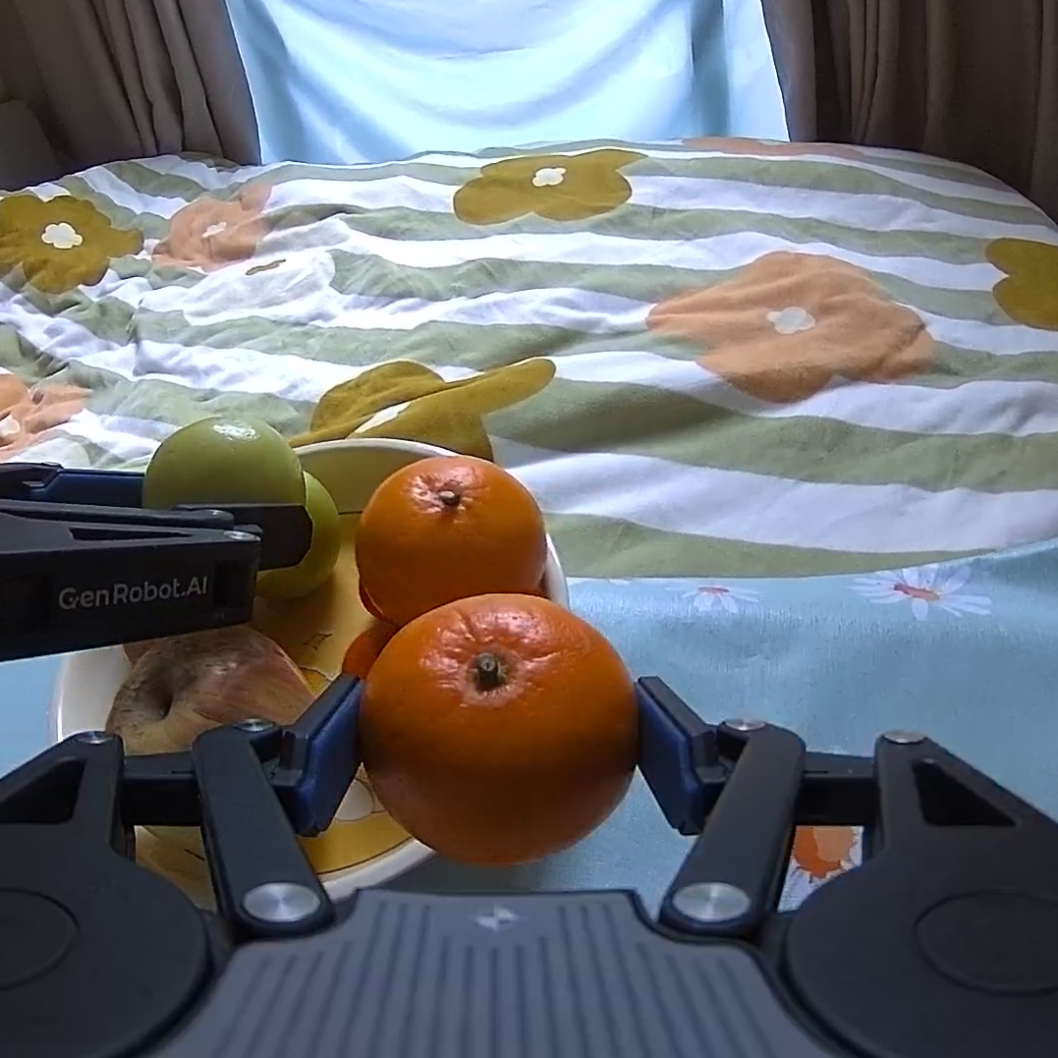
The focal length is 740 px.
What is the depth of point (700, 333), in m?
0.678
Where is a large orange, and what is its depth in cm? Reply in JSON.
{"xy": [496, 721], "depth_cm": 11.3}
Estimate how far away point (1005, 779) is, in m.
0.187
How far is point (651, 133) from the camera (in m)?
1.302
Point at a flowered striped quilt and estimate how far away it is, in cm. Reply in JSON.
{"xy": [737, 358], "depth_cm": 63.0}
